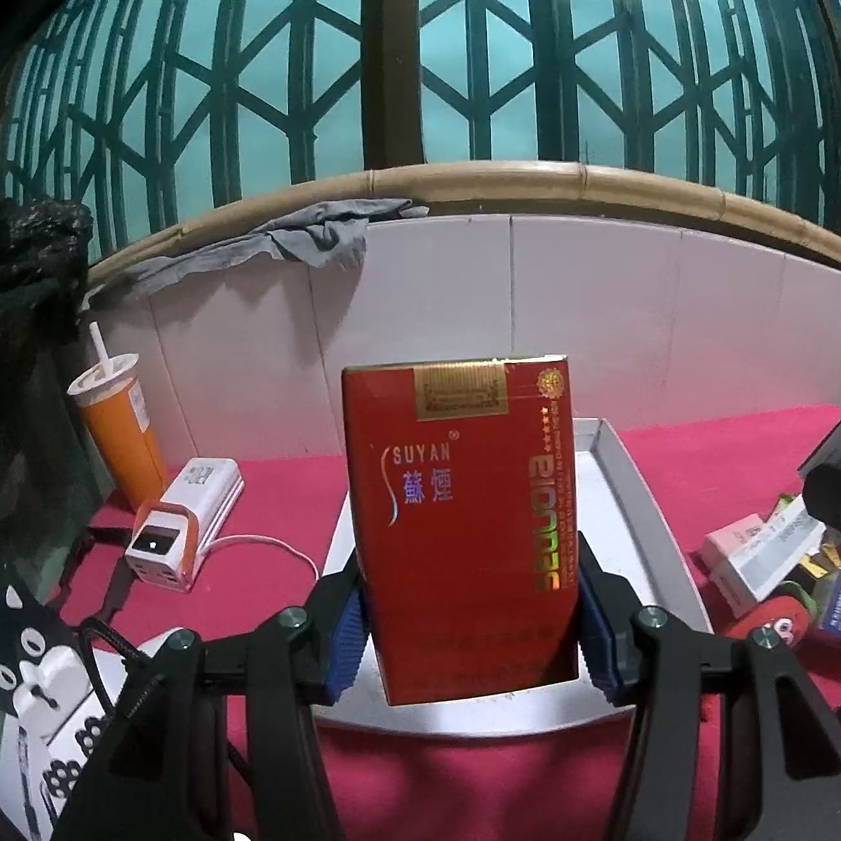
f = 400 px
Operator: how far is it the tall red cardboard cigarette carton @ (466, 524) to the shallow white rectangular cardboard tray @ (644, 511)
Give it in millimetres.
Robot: approx. 282 mm
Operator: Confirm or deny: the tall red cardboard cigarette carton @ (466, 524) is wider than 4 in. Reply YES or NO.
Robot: NO
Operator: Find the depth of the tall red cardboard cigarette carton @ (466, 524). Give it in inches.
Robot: approx. 3.4 in
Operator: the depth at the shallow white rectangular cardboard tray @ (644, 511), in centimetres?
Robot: approx. 31.9 cm
